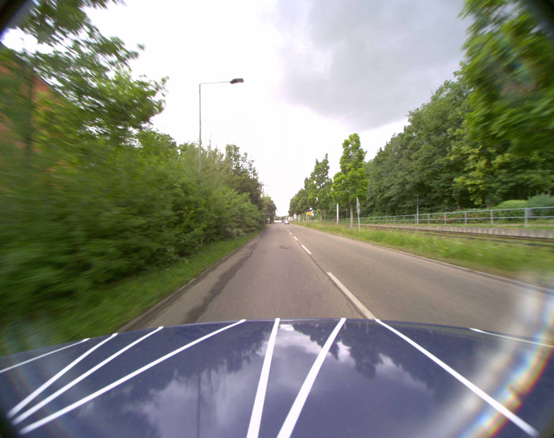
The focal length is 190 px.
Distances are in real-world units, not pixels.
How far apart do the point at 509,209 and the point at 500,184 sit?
123 inches

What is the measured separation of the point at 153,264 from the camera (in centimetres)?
505

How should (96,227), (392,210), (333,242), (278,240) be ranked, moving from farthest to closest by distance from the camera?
(392,210), (278,240), (333,242), (96,227)

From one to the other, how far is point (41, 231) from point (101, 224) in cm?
81

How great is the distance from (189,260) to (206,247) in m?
2.95

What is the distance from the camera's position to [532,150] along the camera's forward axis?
5.12m

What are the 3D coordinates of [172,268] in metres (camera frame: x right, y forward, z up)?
(-3.35, 6.18, -1.49)

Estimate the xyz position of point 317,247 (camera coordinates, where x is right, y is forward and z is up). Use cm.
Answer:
(224, 1116, -151)

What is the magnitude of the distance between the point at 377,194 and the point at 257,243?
30.2m

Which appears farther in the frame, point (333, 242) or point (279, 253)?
point (333, 242)

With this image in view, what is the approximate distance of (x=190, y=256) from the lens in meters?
7.84

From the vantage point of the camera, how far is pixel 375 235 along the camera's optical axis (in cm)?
1159

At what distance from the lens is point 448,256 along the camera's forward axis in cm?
647

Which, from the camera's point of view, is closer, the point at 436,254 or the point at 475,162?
the point at 436,254

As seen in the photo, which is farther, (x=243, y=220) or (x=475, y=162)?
(x=475, y=162)

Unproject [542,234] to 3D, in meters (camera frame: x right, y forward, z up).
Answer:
(15.66, 11.53, -0.82)

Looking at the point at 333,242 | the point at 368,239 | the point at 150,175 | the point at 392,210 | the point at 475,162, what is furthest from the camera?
the point at 392,210

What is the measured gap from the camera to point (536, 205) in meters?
14.8

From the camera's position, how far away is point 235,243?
35.0 ft

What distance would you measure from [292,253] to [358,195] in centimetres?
909

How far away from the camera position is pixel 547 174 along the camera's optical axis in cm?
1618

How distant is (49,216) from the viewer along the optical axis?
8.90 ft

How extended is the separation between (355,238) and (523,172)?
63.8 ft
